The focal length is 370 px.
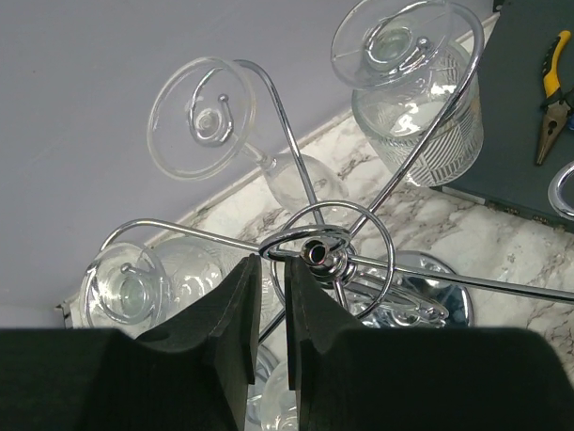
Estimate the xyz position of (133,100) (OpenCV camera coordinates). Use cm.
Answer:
(-17.3, -13.0, 41.6)

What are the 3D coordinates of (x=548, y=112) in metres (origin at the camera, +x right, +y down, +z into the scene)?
(0.285, -0.112, 0.396)

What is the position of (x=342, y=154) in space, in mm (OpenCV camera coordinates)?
(81, -89, 542)

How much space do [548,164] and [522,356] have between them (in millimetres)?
448

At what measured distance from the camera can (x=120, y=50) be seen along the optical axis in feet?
1.196

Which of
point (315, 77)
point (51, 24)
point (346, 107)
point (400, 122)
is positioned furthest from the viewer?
point (346, 107)

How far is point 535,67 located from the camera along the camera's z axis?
1.397 feet

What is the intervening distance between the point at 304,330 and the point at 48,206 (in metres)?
0.528

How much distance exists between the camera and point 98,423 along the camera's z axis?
37 millimetres

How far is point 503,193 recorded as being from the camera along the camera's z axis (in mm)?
399

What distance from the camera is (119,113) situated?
42.2cm

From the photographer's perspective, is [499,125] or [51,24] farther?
[499,125]

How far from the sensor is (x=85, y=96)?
38.8cm

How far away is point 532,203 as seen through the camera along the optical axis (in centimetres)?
38.5

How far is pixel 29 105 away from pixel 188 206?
28.0 centimetres

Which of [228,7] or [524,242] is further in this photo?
[524,242]

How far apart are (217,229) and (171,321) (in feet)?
1.680

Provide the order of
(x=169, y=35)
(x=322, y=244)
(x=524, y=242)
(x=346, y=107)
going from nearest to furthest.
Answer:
(x=322, y=244)
(x=169, y=35)
(x=524, y=242)
(x=346, y=107)

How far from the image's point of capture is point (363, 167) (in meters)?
0.523

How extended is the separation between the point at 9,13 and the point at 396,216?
0.446 meters

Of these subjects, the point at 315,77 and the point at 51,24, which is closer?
the point at 51,24

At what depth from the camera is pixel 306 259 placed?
0.143 meters

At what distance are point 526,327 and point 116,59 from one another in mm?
513
